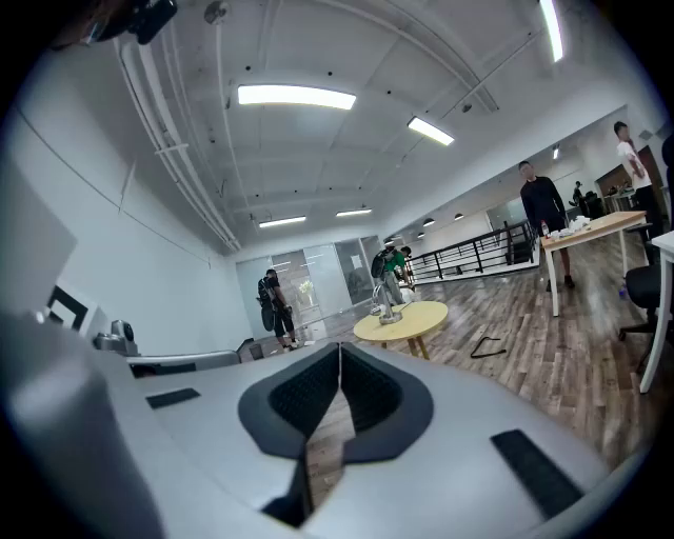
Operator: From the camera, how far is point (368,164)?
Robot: 3.89m.
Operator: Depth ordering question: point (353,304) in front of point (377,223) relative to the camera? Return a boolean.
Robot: True
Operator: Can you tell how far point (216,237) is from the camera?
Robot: 3.85m.
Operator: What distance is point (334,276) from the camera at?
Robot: 5.46m.
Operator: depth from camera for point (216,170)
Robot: 2.48m.
